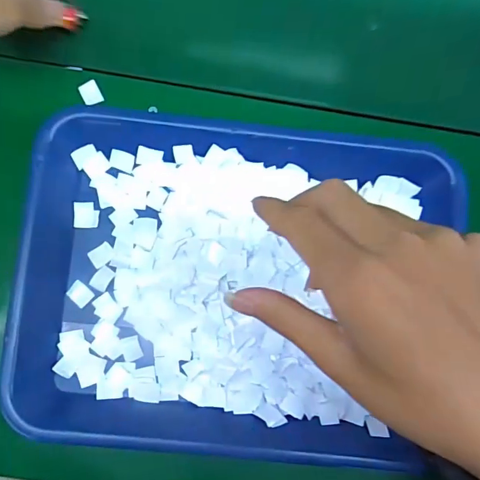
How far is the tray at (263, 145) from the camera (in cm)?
32.8
